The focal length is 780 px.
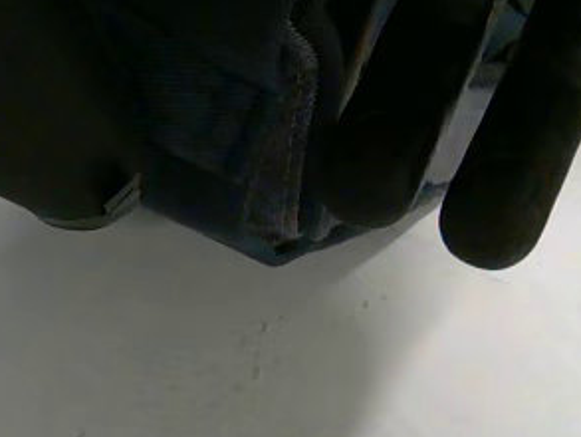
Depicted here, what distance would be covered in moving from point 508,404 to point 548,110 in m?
0.10

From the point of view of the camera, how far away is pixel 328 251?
199mm

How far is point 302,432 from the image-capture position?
0.16 m

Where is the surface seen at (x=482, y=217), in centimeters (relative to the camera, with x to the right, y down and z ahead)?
(2.8, 0.0, 11.7)

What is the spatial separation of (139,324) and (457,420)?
7.9cm

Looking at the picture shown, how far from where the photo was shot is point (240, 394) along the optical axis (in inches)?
6.06

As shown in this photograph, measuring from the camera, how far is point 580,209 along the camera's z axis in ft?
0.96

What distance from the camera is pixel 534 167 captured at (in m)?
0.12

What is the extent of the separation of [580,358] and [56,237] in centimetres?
15.3

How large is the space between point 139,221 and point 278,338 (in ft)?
0.13

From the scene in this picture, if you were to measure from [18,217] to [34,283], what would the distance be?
0.02 m

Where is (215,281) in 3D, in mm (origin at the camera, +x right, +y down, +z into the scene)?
(-17, 14, 171)

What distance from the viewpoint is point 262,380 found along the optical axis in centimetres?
16.0

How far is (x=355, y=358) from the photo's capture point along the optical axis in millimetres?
178

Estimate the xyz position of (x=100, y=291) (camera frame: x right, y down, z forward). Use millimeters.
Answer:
(-38, 14, 153)

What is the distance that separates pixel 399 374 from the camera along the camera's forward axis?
182 mm

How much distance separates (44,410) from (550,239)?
0.614 feet

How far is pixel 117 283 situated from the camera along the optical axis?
0.512ft
